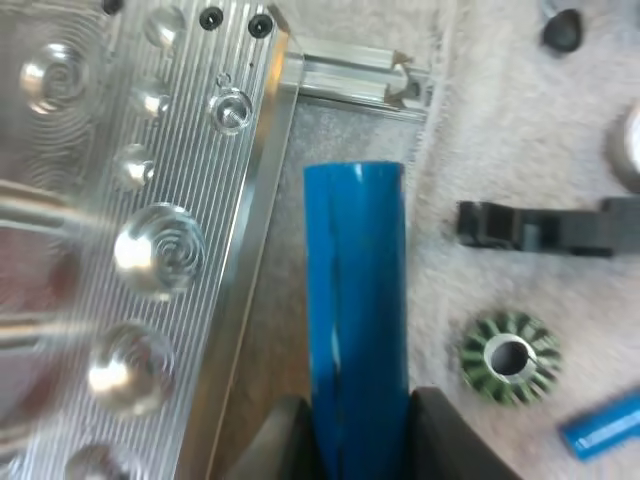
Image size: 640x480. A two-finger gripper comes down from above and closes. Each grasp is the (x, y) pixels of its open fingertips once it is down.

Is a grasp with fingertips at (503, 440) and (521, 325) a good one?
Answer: No

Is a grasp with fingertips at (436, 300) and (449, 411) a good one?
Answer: No

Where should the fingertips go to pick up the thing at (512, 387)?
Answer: [[450, 396], [554, 304]]

